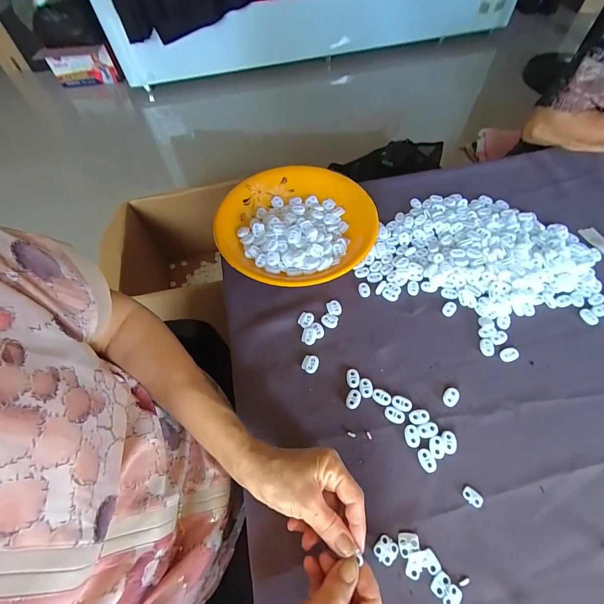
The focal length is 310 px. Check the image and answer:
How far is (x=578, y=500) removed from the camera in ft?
1.041

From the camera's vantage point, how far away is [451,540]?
30.4cm

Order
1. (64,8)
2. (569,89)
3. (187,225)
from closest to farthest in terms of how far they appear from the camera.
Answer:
(569,89)
(187,225)
(64,8)

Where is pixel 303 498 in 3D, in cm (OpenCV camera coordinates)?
(0.1, 16.1, 25.8)

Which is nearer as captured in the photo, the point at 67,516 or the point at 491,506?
the point at 67,516

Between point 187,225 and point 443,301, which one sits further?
point 187,225

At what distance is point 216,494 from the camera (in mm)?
313

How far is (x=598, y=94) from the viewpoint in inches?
22.29

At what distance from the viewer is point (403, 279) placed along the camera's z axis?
18.00 inches

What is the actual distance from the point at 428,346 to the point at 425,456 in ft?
0.440

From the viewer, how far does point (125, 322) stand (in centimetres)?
31.8

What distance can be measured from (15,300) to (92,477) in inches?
4.90

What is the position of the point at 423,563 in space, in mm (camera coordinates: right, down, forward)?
(113, 243, 292)

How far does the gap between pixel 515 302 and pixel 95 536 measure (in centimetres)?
50.4

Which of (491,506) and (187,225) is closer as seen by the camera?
(491,506)

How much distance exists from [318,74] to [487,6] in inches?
43.77

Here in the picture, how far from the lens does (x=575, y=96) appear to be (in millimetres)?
572

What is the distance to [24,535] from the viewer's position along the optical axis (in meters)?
0.176

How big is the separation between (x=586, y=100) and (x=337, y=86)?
230.1 cm

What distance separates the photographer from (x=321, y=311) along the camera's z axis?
43.5cm

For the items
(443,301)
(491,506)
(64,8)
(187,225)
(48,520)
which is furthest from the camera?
(64,8)

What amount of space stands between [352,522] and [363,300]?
0.873ft

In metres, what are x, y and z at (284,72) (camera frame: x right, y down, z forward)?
(-0.118, -1.562, 2.136)
